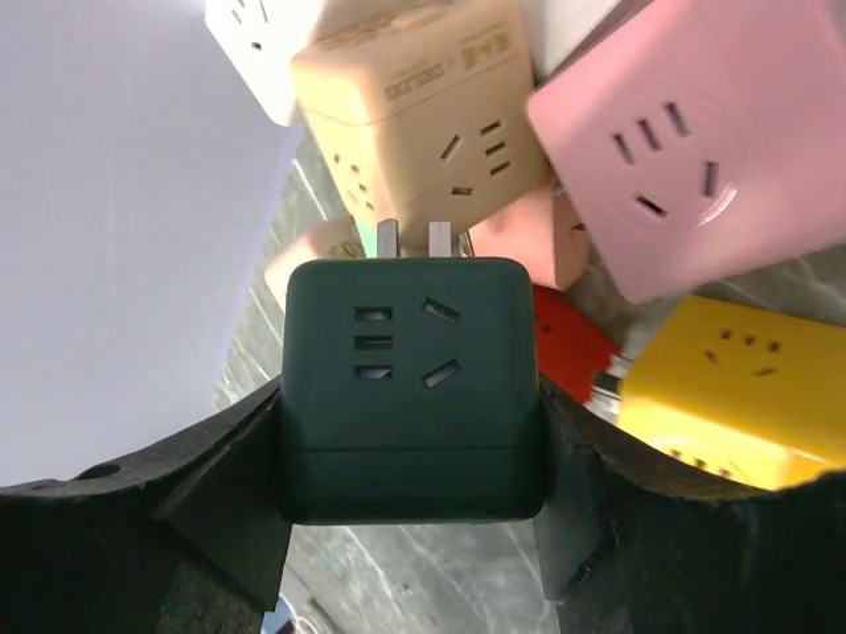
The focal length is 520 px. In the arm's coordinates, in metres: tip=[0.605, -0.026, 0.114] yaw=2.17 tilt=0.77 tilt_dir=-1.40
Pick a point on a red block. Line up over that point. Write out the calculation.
Red block: at (569, 344)
Going straight down, the gripper lands at: (542, 288)
Gap right in the image ≈ 0.012 m
Gap up in the image ≈ -0.023 m
Image right, in the arm's axes = (cos(yaw), sin(yaw)) = (cos(2.17), sin(2.17)) = (-0.564, 0.826)
Image up, in the arm's axes = (-sin(yaw), cos(yaw)) = (-0.826, -0.564)
Move = gap right · image right + gap up · image up = 0.012 · (-0.564, 0.826) + (-0.023) · (-0.826, -0.564) = (0.012, 0.023) m
Goal = tip + move = (0.605, -0.026) + (0.012, 0.023) = (0.617, -0.003) m
Distance to move = √(0.012² + 0.023²) = 0.026 m
Lined up already (within 0.02 m)? 0.026 ≥ 0.02, so no
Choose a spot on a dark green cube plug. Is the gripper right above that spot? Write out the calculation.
Dark green cube plug: at (407, 349)
Going straight down, the gripper lands at: (542, 288)
Gap right in the image ≈ 0.019 m (measured in the arm's xy plane; from this camera angle, the point appears left of the landing spot)
Gap up in the image ≈ 0.031 m (measured in the arm's xy plane; from this camera angle, the point appears below the landing spot)
Image right, in the arm's axes = (cos(yaw), sin(yaw)) = (cos(2.17), sin(2.17)) = (-0.564, 0.826)
Image up, in the arm's axes = (-sin(yaw), cos(yaw)) = (-0.826, -0.564)
Move = gap right · image right + gap up · image up = 0.019 · (-0.564, 0.826) + 0.031 · (-0.826, -0.564) = (-0.036, -0.002) m
Goal = tip + move = (0.605, -0.026) + (-0.036, -0.002) = (0.569, -0.028) m
Distance to move = √((-0.036)² + (-0.002)²) = 0.036 m
Lined up (within 0.02 m)? 0.036 ≥ 0.02, so no
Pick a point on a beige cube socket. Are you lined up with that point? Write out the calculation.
Beige cube socket: at (423, 119)
Going straight down, the gripper lands at: (542, 288)
Gap right in the image ≈ -0.015 m
Gap up in the image ≈ 0.066 m
Image right, in the arm's axes = (cos(yaw), sin(yaw)) = (cos(2.17), sin(2.17)) = (-0.564, 0.826)
Image up, in the arm's axes = (-sin(yaw), cos(yaw)) = (-0.826, -0.564)
Move = gap right · image right + gap up · image up = -0.015 · (-0.564, 0.826) + 0.066 · (-0.826, -0.564) = (-0.046, -0.050) m
Goal = tip + move = (0.605, -0.026) + (-0.046, -0.050) = (0.559, -0.076) m
Distance to move = √((-0.046)² + (-0.050)²) = 0.068 m
Lined up (within 0.02 m)? 0.068 ≥ 0.02, so no
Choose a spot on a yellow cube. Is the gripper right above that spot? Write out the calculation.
Yellow cube: at (727, 383)
Going straight down, the gripper lands at: (542, 288)
Gap right in the image ≈ 0.069 m
Gap up in the image ≈ 0.006 m (measured in the arm's xy plane; from this camera angle, the point appears below the landing spot)
Image right, in the arm's axes = (cos(yaw), sin(yaw)) = (cos(2.17), sin(2.17)) = (-0.564, 0.826)
Image up, in the arm's axes = (-sin(yaw), cos(yaw)) = (-0.826, -0.564)
Move = gap right · image right + gap up · image up = 0.069 · (-0.564, 0.826) + 0.006 · (-0.826, -0.564) = (-0.044, 0.054) m
Goal = tip + move = (0.605, -0.026) + (-0.044, 0.054) = (0.561, 0.028) m
Distance to move = √((-0.044)² + 0.054²) = 0.070 m
Lined up (within 0.02 m)? 0.070 ≥ 0.02, so no
